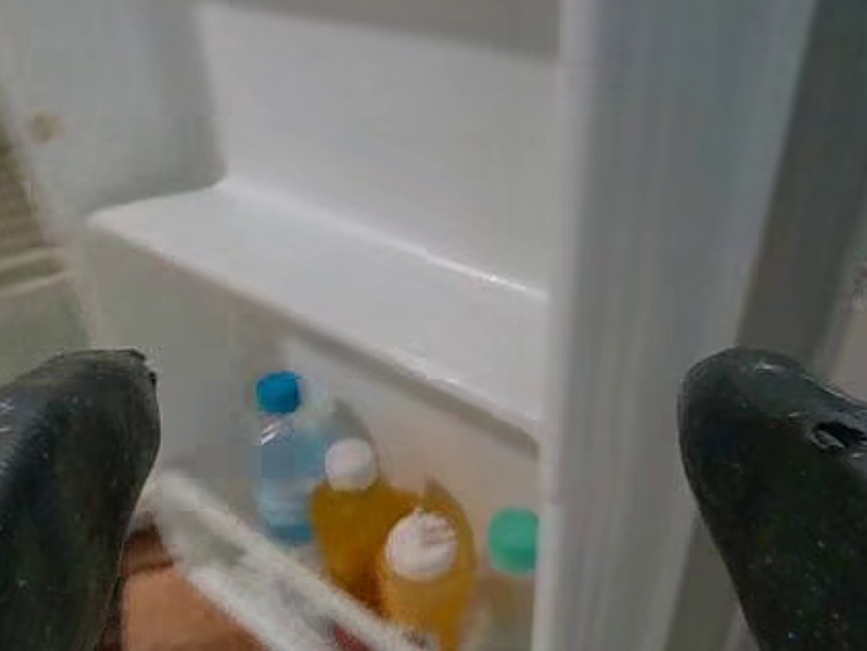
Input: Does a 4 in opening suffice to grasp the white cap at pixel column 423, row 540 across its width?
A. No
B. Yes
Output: B
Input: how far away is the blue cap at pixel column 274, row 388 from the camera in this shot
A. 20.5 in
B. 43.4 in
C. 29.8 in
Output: A
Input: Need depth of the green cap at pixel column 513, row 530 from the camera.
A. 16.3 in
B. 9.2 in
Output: A
